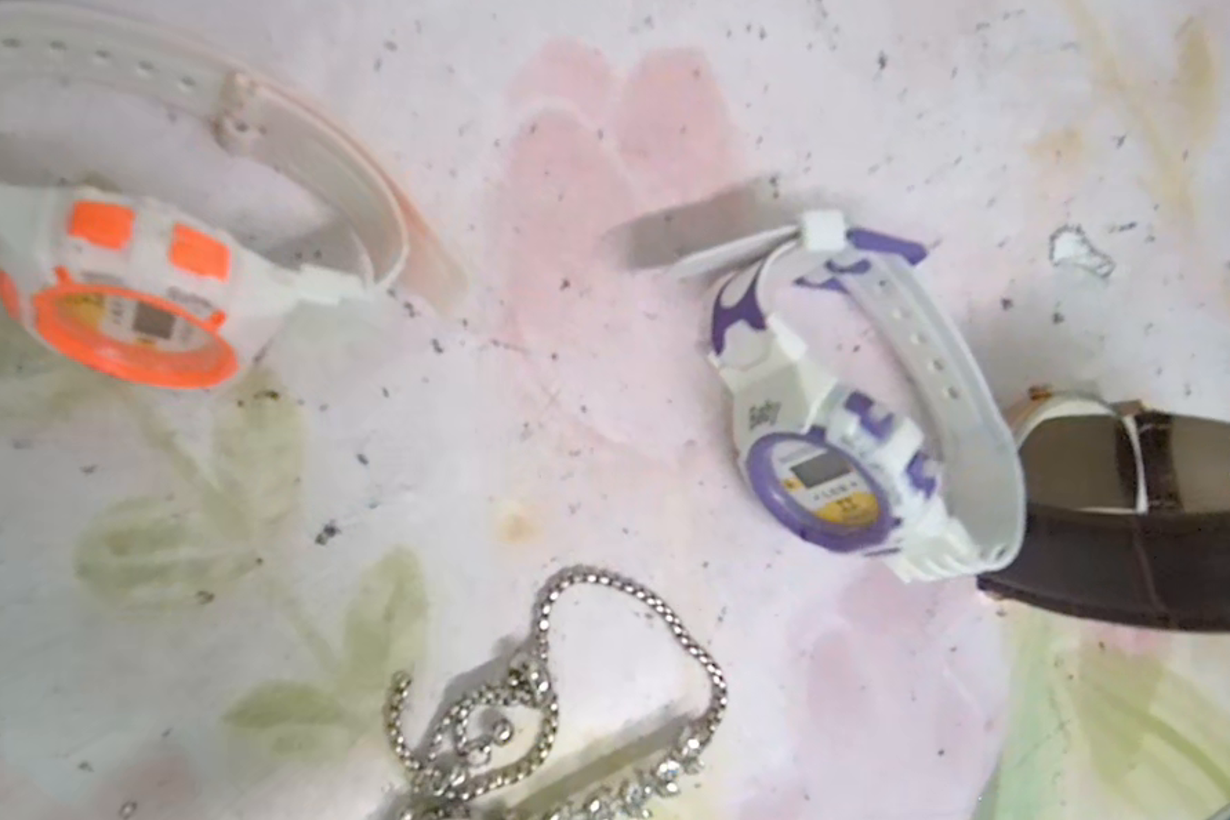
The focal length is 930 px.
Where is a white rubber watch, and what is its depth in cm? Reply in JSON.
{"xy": [122, 280], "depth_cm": 10.6}
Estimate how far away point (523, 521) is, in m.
0.16
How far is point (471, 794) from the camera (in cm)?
16.1
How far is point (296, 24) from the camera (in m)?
0.14
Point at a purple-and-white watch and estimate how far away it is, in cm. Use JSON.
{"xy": [886, 487], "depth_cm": 14.5}
